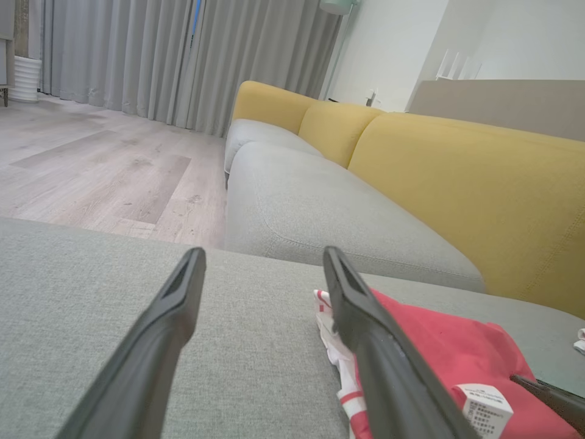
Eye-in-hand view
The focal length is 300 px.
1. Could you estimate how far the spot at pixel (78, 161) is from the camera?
~1.5 metres
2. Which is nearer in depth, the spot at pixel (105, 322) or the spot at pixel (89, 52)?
the spot at pixel (105, 322)
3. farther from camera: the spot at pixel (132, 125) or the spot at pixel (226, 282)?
the spot at pixel (132, 125)
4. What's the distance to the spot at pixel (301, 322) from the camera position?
~0.3 metres
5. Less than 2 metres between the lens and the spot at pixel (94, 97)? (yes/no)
no
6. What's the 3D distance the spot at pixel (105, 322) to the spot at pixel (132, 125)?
~3.0 metres
